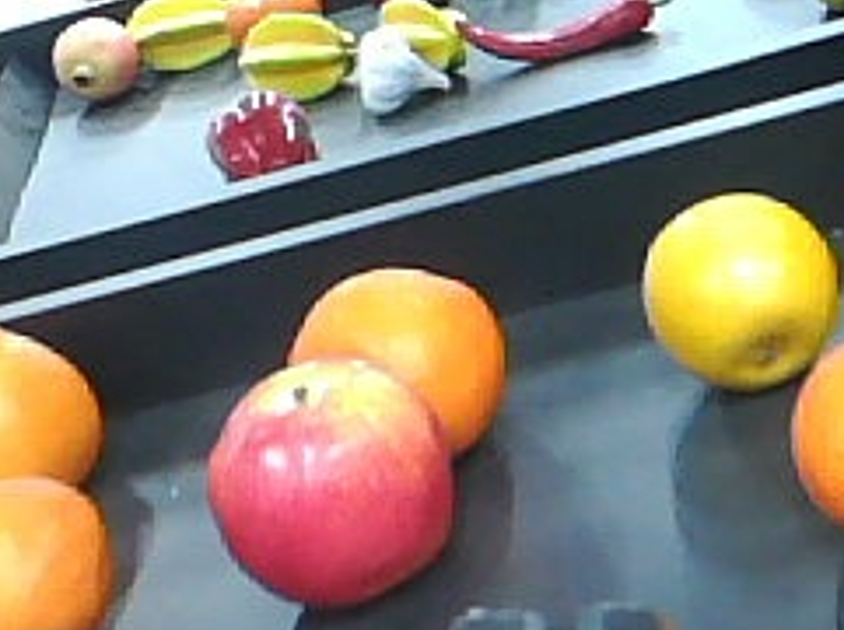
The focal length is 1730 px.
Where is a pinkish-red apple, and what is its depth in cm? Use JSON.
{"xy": [330, 463], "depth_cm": 60.1}
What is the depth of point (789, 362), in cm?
69.0
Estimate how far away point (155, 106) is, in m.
1.43
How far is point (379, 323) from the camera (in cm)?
71.2
